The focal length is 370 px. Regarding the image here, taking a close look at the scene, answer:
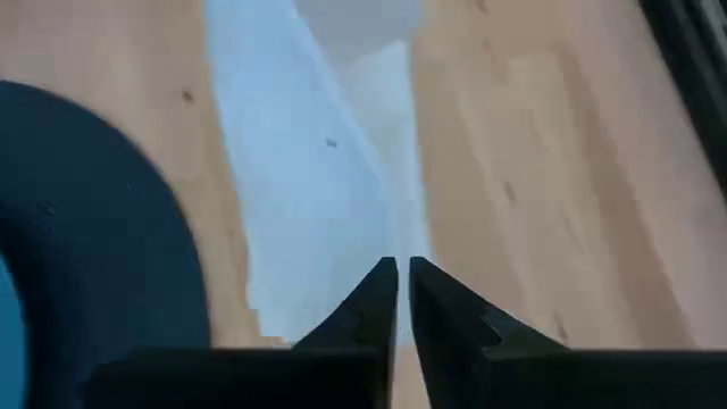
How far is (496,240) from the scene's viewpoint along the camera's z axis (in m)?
0.236

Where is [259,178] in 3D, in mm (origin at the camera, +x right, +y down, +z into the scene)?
(-70, -18, 249)

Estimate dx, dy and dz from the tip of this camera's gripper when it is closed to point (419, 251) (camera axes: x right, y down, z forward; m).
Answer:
(0.026, 0.011, 0.128)

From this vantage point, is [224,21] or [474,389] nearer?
[474,389]

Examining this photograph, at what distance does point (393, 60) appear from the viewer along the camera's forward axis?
256mm

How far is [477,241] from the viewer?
0.776 ft

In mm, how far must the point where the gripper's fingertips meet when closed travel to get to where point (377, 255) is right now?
130

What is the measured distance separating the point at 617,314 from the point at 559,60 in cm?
17.0

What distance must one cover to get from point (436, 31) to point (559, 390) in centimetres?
26.4

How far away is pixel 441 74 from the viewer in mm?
253

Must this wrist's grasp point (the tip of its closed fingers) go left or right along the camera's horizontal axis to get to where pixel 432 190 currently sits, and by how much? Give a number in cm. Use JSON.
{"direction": "right", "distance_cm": 3.5}

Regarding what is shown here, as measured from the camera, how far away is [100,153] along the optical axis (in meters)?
0.254

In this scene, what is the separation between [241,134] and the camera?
0.833 ft

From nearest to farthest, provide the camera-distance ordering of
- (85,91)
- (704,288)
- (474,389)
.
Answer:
1. (474,389)
2. (704,288)
3. (85,91)

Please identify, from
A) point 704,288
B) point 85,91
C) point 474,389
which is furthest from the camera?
point 85,91

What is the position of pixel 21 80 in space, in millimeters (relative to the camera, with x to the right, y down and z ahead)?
(-252, -93, 268)

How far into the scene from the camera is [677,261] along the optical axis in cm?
22.8

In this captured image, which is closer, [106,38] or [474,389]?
[474,389]

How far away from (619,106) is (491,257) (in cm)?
13.5

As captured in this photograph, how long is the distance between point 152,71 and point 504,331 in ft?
0.962

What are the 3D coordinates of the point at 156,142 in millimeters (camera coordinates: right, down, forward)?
(-145, -45, 256)

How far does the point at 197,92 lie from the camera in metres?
0.260

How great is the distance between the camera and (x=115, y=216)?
0.248 meters

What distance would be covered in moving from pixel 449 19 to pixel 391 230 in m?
0.154

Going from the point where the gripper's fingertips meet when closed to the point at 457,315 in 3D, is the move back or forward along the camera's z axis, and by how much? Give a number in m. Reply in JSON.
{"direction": "back", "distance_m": 0.040}

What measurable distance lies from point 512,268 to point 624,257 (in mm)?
70

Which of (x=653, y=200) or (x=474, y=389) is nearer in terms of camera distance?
(x=474, y=389)
